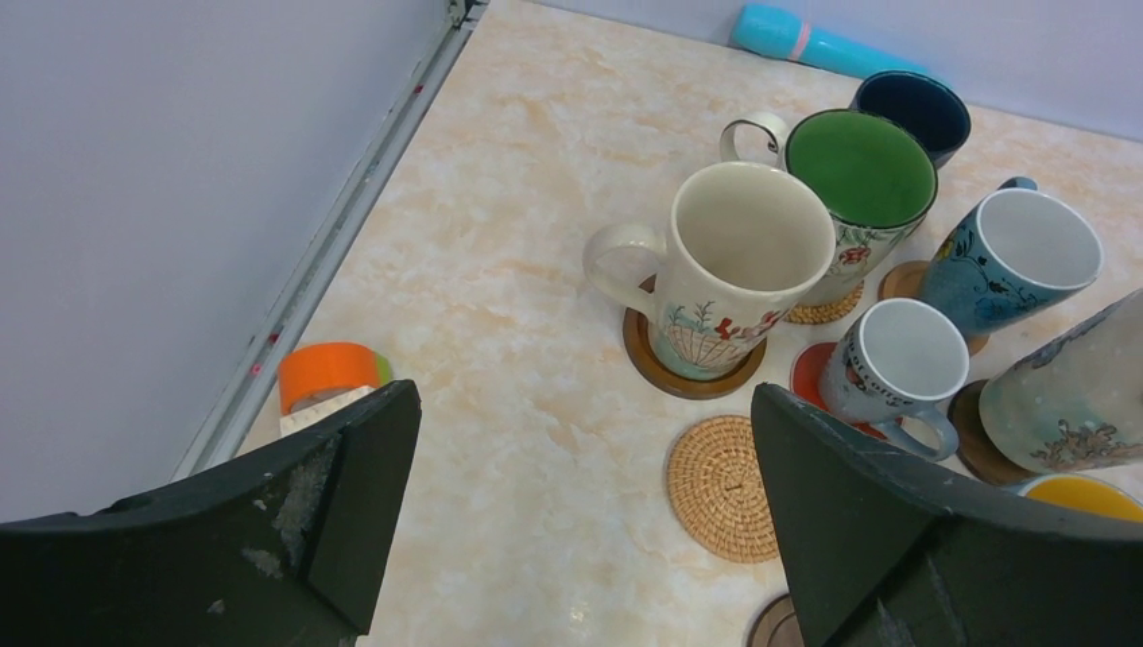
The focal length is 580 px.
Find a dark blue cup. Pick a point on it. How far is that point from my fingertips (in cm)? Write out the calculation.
Where the fingertips would meet: at (580, 399), depth ~ 14.9 cm
Dark blue cup: at (914, 115), depth ~ 47.3 cm
Forward = object depth - fingertip depth = 47.3 - 14.9 = 32.4 cm
Right of the fingertips ~ 27.4 cm
Down from the fingertips ~ -19.0 cm
Straight-line distance = sqrt(forward**2 + right**2 + down**2) = sqrt(32.4**2 + 27.4**2 + (-19.0)**2) = 46.5 cm
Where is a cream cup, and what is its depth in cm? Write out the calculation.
Location: (735, 263)
Edge pixels: (645, 317), (806, 186)
Span in the image = sqrt((806 - 645)**2 + (317 - 186)**2) = 208 px
Actual span ~ 12.8 cm
Depth = focal length * actual span / span in the image = 580 * 12.8 / 208 = 35.7 cm
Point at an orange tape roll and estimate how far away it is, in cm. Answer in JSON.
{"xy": [330, 375], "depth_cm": 36.7}
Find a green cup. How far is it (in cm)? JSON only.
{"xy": [864, 175], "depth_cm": 41.6}
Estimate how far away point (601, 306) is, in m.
0.461
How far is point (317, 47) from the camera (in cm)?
46.1
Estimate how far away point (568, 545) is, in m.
0.378
